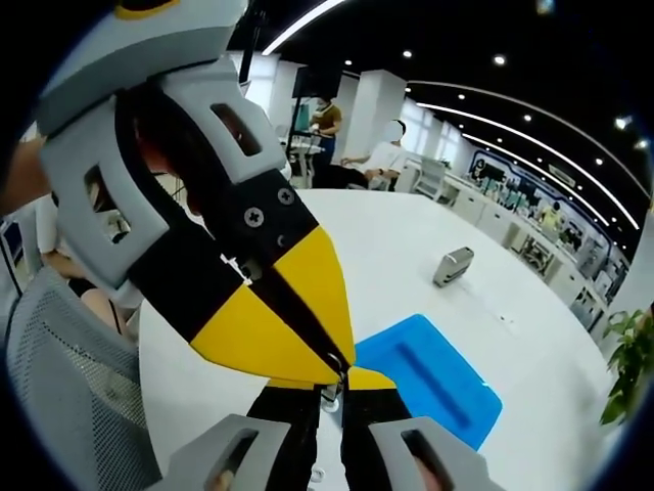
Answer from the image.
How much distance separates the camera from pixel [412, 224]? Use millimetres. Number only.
633
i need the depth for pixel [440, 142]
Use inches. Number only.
178.3
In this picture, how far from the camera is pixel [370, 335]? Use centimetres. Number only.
27.1
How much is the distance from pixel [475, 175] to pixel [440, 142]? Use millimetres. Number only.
1344
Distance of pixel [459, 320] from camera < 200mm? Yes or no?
No.
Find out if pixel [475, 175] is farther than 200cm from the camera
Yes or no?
Yes.
